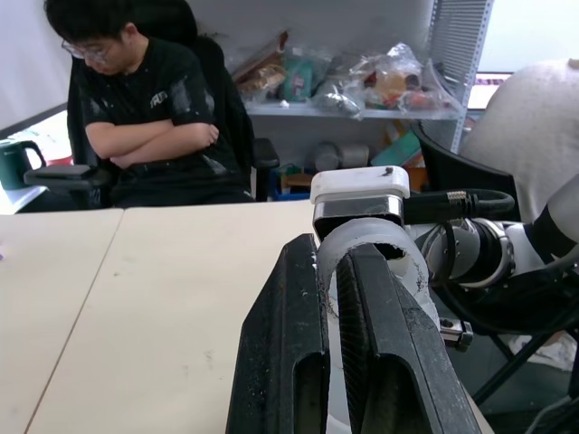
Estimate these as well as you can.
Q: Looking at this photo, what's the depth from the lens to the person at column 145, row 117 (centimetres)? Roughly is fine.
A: 100
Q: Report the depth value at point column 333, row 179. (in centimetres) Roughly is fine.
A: 15
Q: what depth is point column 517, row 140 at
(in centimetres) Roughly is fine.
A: 84
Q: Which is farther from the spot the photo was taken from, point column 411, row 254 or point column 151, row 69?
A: point column 151, row 69
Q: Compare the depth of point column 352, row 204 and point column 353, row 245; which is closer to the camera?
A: point column 353, row 245
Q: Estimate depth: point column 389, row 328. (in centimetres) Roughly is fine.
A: 6
